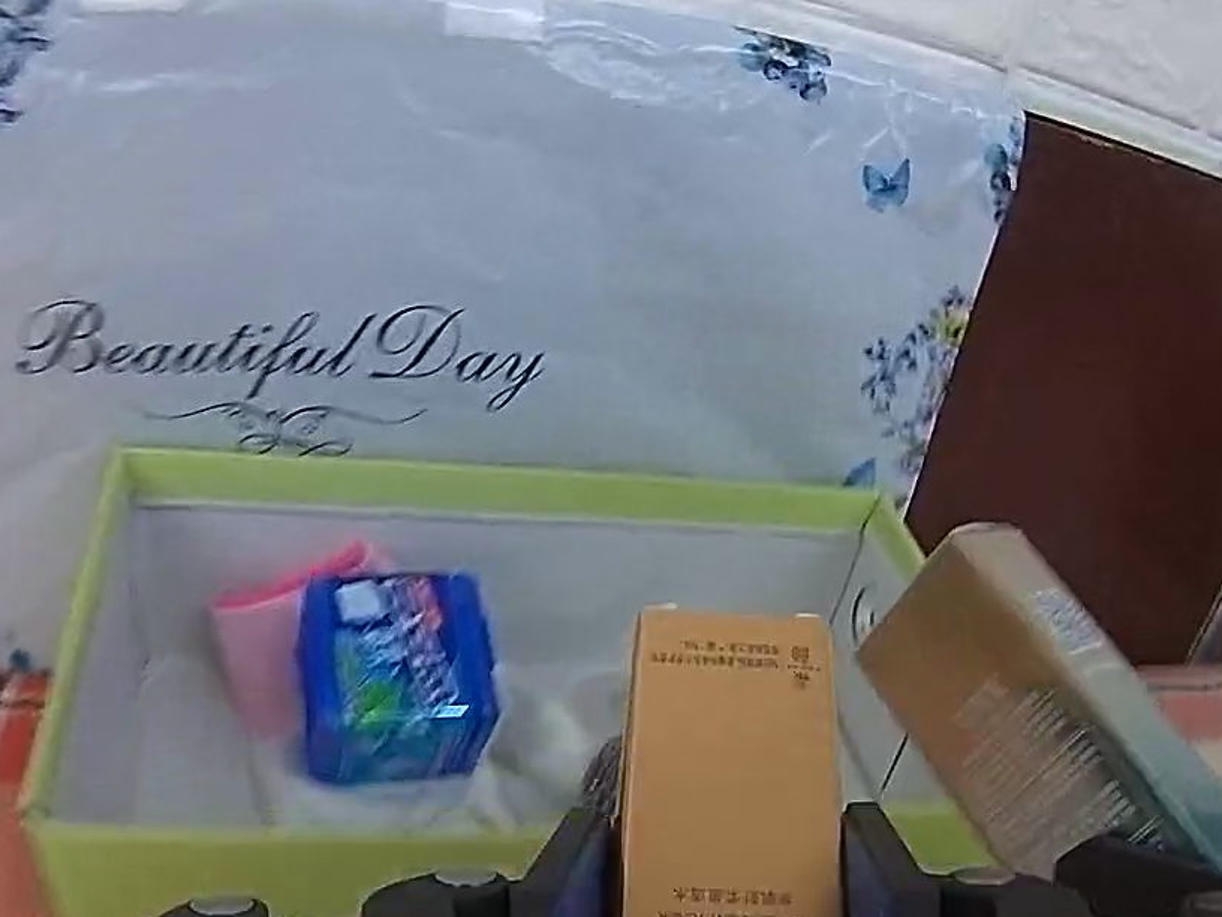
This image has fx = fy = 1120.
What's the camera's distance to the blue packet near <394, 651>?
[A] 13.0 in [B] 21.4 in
A
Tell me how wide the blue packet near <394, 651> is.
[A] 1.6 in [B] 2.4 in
B
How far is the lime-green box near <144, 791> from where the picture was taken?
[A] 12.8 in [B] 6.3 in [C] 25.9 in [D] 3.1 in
A
